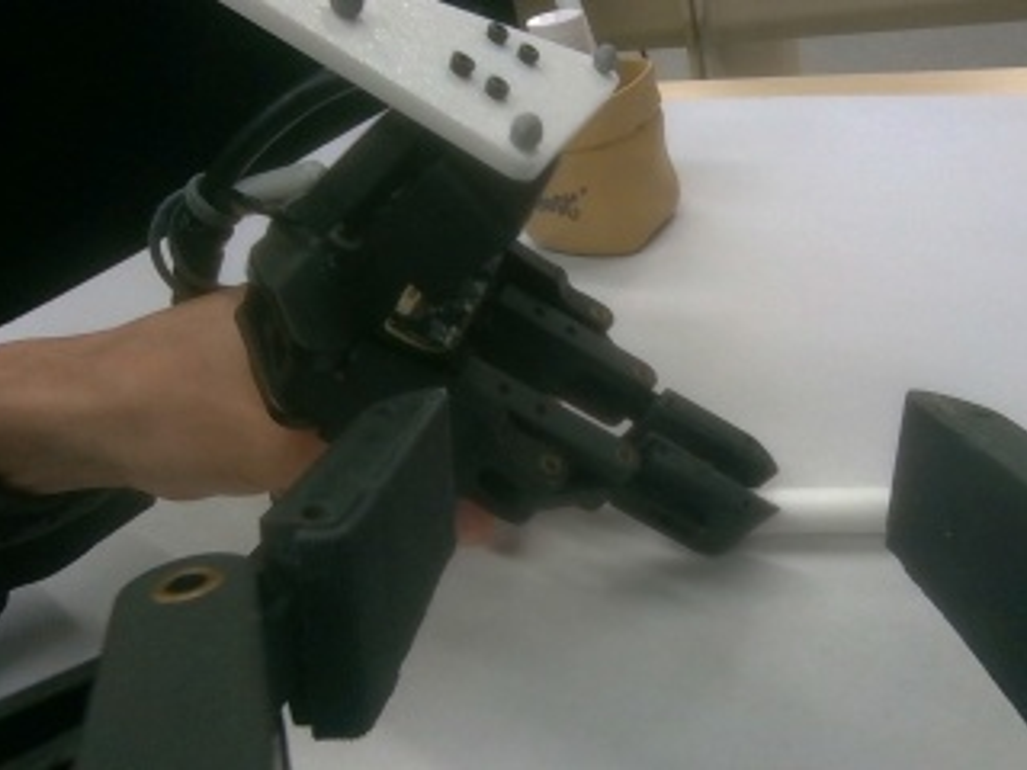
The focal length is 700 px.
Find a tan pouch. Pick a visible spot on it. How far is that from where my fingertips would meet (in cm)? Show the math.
Where the fingertips would meet: pixel (663, 425), depth ≈ 11.2 cm
Tan pouch: pixel (611, 194), depth ≈ 32.9 cm
Forward = object depth - fingertip depth = 32.9 - 11.2 = 21.7 cm
Right of the fingertips ≈ -0.8 cm
Down from the fingertips ≈ -9.6 cm
Straight-line distance = √(forward² + right² + down²) = √(21.7² + (-0.8)² + (-9.6)²) = 23.7 cm
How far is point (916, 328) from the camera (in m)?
0.259
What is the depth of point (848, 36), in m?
1.655
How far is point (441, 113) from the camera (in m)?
0.123
